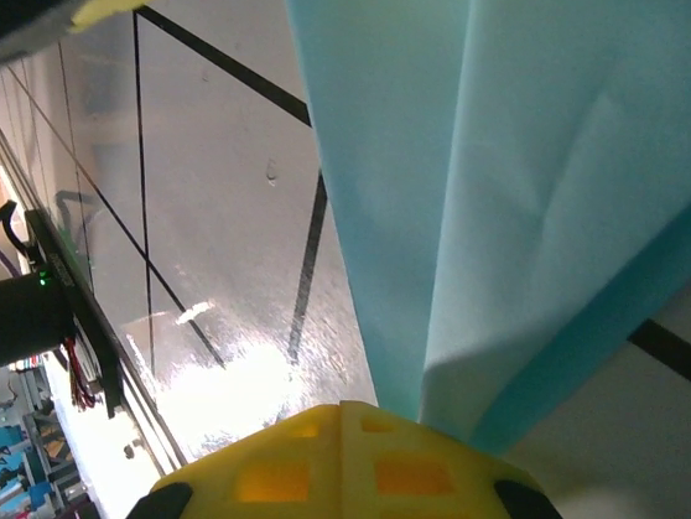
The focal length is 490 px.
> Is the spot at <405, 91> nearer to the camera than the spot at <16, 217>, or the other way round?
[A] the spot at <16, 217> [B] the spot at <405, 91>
B
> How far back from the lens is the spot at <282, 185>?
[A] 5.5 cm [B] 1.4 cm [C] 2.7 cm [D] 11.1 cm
D
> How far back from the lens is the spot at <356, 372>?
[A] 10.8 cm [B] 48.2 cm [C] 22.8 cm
A
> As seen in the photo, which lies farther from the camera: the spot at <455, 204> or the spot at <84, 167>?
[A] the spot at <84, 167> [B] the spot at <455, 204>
A
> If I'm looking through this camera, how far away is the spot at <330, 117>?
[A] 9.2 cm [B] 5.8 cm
A
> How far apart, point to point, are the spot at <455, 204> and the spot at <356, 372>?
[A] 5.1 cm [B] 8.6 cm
A
